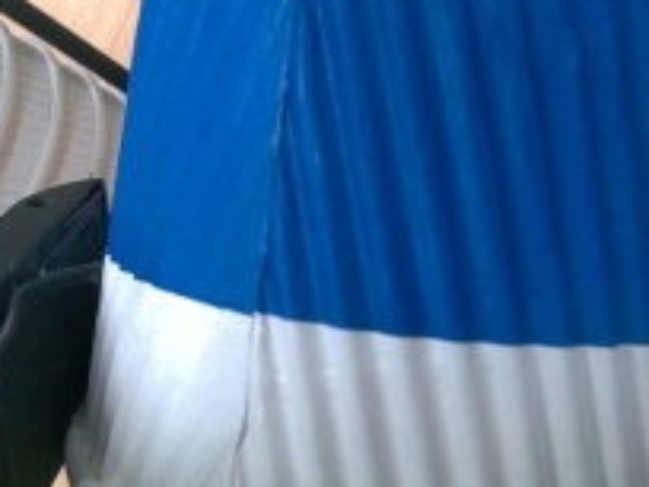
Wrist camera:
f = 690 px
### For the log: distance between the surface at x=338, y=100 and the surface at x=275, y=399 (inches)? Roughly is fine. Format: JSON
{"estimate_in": 1}

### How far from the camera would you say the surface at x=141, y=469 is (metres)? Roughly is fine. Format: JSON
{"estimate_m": 0.06}

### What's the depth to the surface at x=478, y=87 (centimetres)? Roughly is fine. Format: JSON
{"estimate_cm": 5}

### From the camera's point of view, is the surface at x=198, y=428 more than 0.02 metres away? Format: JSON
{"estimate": true}

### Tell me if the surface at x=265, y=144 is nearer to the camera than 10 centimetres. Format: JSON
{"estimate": true}

